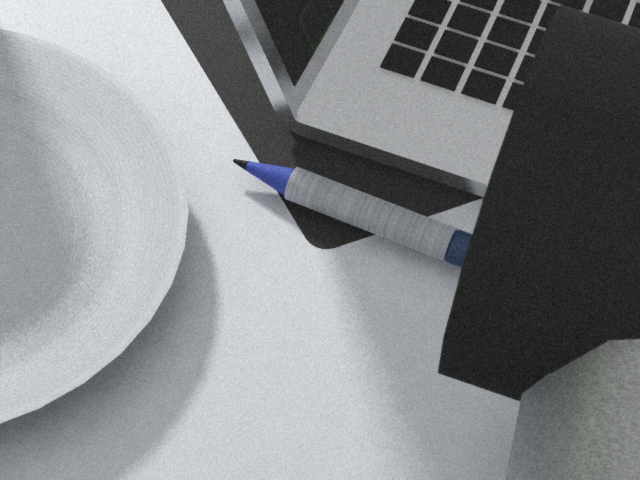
Q1. Guess how far the marker at (364, 211) is from the lens. [cm]
A1. Approx. 64.5 cm.

Q2. how about the spot at pixel (510, 435), is it farther than 26 cm from the camera
True or false?
A2. True.

Q3. Tell me whether the spot at pixel (339, 402) is closer to the camera than the spot at pixel (459, 326). True or false?
A3. False.

Q4. Not the pixel distance, the real one: how far is the marker at (364, 211) from the spot at pixel (459, 326) in cm?
A4. Approx. 33.8 cm.

Q5. Which has the lower depth value, the spot at pixel (554, 93) or the spot at pixel (390, 226)?
A5. The spot at pixel (554, 93).

Q6. Could you estimate how far the spot at pixel (274, 44) is from the camera in cm?
A6. Approx. 66.2 cm.

